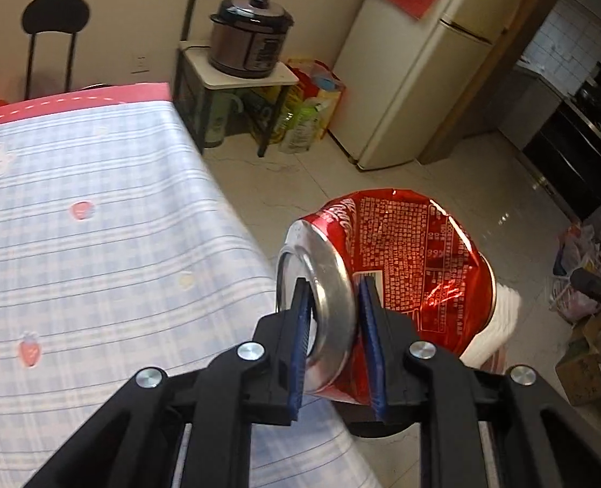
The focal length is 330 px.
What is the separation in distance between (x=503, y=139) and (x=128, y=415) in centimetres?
339.6

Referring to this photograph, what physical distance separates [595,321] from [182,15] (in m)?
2.479

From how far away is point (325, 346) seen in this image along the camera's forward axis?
0.331ft

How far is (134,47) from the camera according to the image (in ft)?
3.436

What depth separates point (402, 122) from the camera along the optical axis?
1.423 metres

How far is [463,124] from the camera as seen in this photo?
1697 mm

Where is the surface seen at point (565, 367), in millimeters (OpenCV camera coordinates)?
(1342, 701, 1225)

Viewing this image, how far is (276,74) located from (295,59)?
502 millimetres

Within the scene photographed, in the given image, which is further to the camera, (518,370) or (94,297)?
(94,297)

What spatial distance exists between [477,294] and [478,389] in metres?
0.071

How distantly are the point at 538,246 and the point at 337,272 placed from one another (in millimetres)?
2360

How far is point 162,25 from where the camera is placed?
102.9 cm

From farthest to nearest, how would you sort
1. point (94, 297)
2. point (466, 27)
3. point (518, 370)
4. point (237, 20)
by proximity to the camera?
point (466, 27)
point (237, 20)
point (94, 297)
point (518, 370)

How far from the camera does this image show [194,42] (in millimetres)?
1131

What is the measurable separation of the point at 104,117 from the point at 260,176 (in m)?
1.070

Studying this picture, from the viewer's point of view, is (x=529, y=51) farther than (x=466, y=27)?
Yes

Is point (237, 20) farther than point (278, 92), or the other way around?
point (278, 92)

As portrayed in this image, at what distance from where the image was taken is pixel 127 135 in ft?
1.224

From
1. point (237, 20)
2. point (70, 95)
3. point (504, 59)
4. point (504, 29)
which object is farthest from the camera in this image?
point (504, 59)

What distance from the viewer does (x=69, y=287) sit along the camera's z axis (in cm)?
25.5

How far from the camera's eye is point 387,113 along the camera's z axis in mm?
1369

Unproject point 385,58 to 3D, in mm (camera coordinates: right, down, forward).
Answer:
(366, -817, 1266)

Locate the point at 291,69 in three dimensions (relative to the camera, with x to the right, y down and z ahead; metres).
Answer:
(-0.059, -0.878, 1.508)
